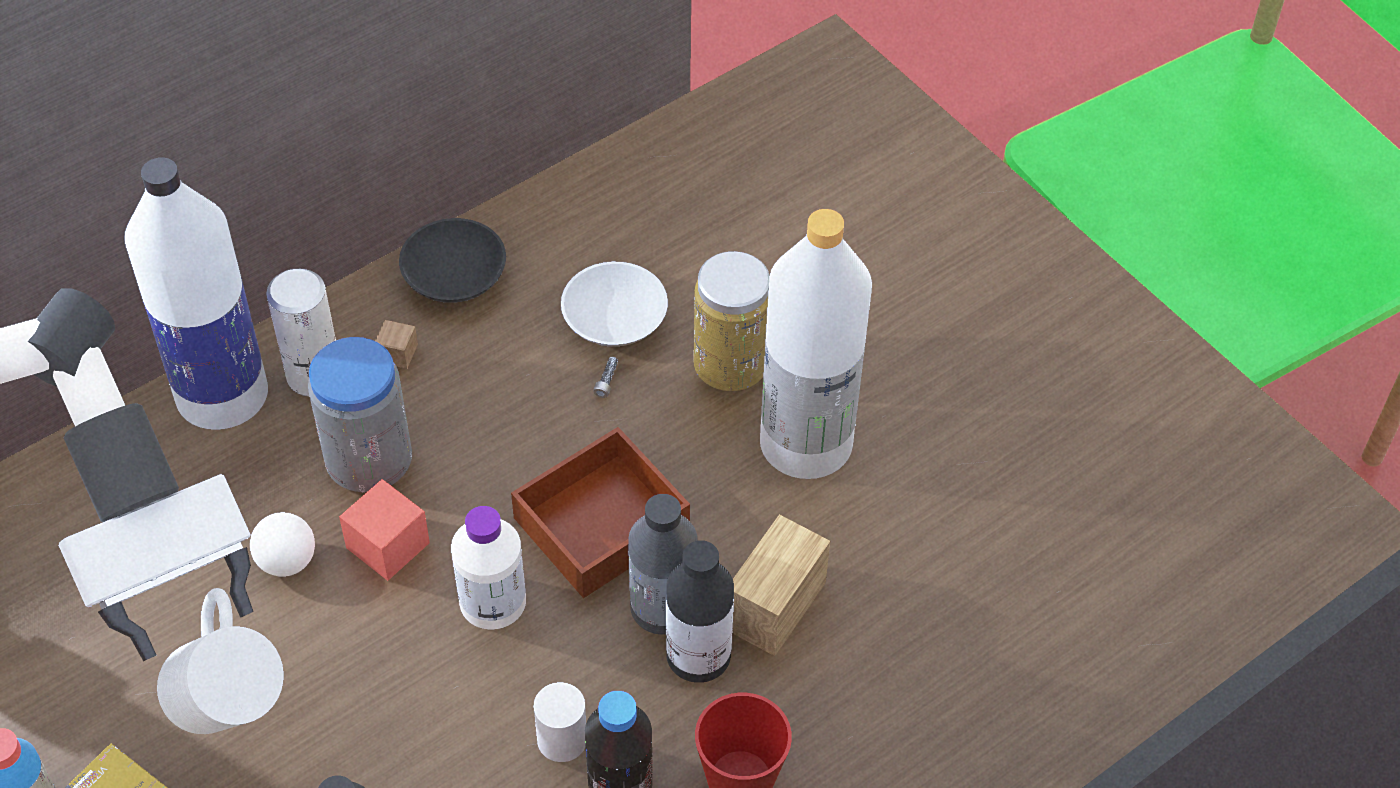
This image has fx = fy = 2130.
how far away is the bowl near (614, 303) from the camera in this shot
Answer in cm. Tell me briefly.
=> It's 210 cm away.
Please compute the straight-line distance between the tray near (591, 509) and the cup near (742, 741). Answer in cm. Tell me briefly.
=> About 28 cm.
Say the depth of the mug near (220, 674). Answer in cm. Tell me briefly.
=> Somewhere near 164 cm.
